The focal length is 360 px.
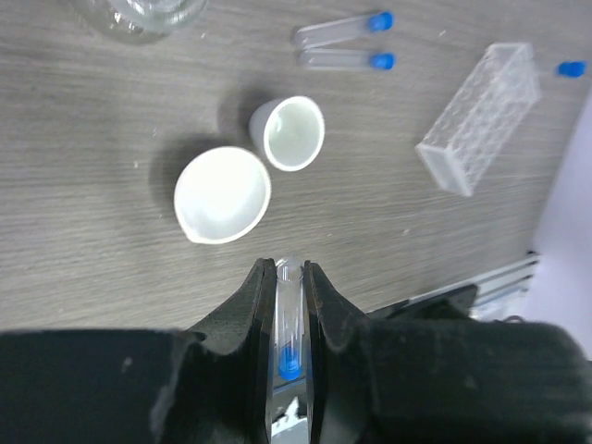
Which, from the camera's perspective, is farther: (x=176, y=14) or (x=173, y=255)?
(x=173, y=255)

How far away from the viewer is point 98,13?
0.593ft

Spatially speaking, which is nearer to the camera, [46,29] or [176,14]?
[176,14]

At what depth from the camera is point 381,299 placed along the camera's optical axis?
41.9 cm

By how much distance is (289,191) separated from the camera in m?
0.288

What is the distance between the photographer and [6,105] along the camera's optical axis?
17.3 centimetres

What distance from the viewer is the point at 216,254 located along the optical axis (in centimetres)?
27.1

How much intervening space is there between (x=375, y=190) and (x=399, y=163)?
37 mm

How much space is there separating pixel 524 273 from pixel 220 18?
0.671 m

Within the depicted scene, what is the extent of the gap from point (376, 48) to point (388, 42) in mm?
14

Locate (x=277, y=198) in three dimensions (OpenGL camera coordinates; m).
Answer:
(-0.015, 0.020, -0.284)

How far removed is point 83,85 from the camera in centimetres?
18.7

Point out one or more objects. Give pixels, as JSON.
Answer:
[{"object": "beaker", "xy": [140, 14]}, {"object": "clamped tube", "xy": [289, 306]}]

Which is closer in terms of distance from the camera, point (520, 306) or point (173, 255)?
point (173, 255)

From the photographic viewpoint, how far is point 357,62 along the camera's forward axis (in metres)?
0.279

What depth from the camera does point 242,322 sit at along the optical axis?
0.084 metres

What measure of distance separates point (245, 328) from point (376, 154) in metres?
0.276

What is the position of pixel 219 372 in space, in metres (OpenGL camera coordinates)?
(-0.010, -0.019, -0.045)
